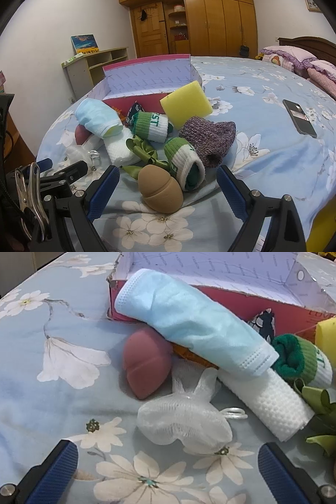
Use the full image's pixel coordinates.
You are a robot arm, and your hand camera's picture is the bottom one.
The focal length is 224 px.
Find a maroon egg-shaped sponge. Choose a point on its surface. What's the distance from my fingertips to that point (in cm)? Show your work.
Where the fingertips would meet: at (166, 437), depth ≈ 13.1 cm
Maroon egg-shaped sponge: at (145, 363), depth ≈ 15.5 cm
Forward = object depth - fingertip depth = 15.5 - 13.1 = 2.4 cm
Right of the fingertips ≈ -1.5 cm
Down from the fingertips ≈ -4.5 cm
Total distance = sqrt(forward^2 + right^2 + down^2) = sqrt(2.4^2 + (-1.5)^2 + (-4.5)^2) = 5.3 cm
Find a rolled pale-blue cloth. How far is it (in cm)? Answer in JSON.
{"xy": [194, 325], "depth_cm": 14.8}
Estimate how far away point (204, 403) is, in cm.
13.4
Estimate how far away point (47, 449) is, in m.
0.12
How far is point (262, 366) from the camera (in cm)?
14.3
